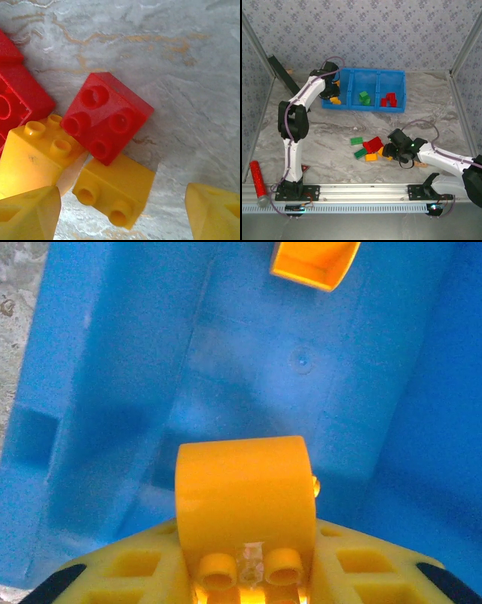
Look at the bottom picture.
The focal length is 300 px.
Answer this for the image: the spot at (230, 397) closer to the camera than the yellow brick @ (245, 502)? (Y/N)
N

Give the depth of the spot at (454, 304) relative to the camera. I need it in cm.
Depth: 15.2 cm.

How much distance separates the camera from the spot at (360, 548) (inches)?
The spot at (360, 548) sits about 2.7 in away.

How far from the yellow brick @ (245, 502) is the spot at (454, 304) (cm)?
The distance is about 15.9 cm.

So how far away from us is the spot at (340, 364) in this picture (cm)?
Its depth is about 16.9 cm.

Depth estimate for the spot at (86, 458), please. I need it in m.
Somewhere near 0.072 m.

